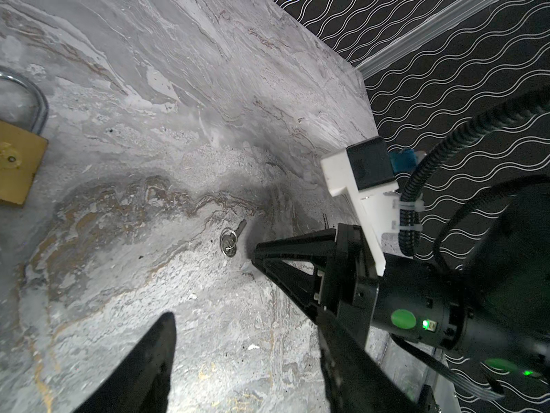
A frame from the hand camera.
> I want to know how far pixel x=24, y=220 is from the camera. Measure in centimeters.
Pixel x=24, y=220 sits about 11.8 cm away.
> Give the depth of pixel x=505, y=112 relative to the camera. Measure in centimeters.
About 12.9 cm from the camera.
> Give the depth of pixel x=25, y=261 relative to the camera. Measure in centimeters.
Its depth is about 11.6 cm.
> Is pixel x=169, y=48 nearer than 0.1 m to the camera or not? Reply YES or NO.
NO
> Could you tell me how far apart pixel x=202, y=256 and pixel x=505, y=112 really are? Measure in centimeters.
It comes to 21.3 cm.
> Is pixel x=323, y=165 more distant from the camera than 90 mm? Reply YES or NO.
YES
